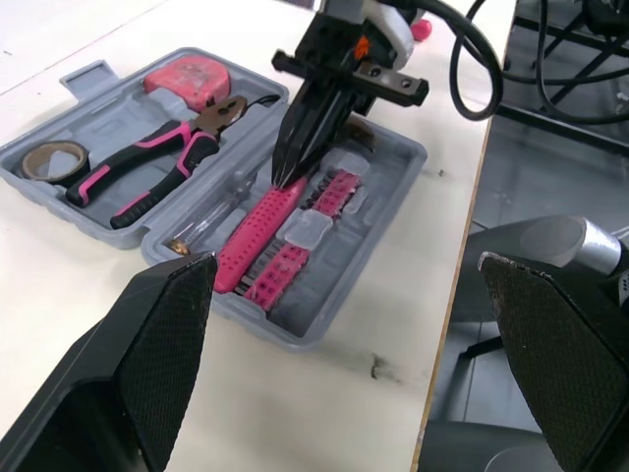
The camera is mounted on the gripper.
(1) Which way should the tape roll slide to reach the nearer side edge of the photo, right or left?
Solution: left
(2) If the gripper is at the image centre, which way, left or right, must it move in the image to get away from the tape roll?
Solution: right
